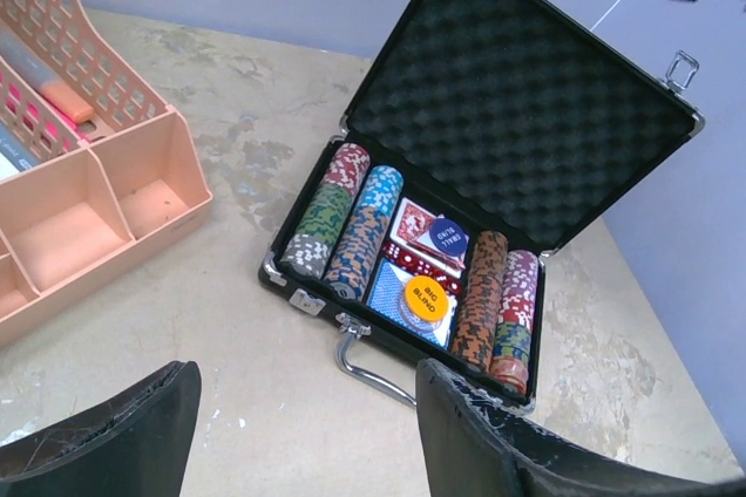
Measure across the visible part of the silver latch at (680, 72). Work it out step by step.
Physical size ≈ 3.2 cm
Edge pixels: (671, 88), (690, 56)
Size in the image = √((690 − 671)² + (88 − 56)²) = 37 px
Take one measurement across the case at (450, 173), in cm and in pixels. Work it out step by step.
Physical size ≈ 29.8 cm
Edge pixels: (346, 111), (566, 243)
Size in the image = √((566 − 346)² + (243 − 111)²) = 257 px
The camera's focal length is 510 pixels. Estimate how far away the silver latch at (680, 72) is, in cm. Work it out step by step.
Depth = focal length × physical size ÷ size in the image = 510 × 3.2 ÷ 37 = 44.1 cm
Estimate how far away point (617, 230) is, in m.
0.782
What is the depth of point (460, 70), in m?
0.497
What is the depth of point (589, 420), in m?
0.563
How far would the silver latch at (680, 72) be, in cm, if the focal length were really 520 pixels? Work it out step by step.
Depth = focal length × physical size ÷ size in the image = 520 × 3.2 ÷ 37 = 45.0 cm
